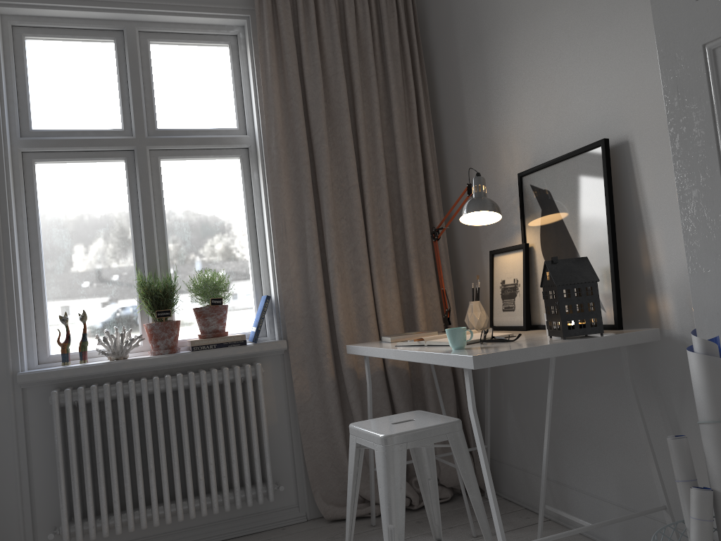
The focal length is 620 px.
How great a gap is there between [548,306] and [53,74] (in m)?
2.34

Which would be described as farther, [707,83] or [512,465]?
[512,465]

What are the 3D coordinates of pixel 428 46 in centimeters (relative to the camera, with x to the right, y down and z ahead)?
(35, -114, 320)

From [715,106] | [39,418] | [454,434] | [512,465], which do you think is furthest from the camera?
[512,465]

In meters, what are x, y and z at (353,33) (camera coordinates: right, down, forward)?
(-0.03, -1.13, 3.02)

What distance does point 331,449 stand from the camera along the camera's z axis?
281cm

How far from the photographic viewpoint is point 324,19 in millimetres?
2992

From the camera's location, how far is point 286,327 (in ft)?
9.26

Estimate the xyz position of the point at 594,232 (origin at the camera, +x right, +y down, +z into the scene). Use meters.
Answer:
(0.78, -0.12, 2.07)

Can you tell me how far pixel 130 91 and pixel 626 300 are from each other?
2259mm

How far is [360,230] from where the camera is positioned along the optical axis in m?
2.91

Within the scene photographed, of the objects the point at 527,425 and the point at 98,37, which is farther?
the point at 98,37

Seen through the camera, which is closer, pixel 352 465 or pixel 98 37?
pixel 352 465

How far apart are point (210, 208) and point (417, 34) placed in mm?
1354

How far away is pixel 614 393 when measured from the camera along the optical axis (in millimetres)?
2135

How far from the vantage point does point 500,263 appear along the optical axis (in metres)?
2.56

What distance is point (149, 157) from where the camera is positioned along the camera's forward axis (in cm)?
284

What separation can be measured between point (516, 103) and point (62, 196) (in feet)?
6.51

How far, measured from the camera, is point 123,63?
286 centimetres

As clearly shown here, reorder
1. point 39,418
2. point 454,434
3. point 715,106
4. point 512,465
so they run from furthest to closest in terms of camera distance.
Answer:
1. point 512,465
2. point 39,418
3. point 454,434
4. point 715,106

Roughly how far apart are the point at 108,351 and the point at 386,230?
1343 millimetres

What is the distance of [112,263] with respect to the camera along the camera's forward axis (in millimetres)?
2788

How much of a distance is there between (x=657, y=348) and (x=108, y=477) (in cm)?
217
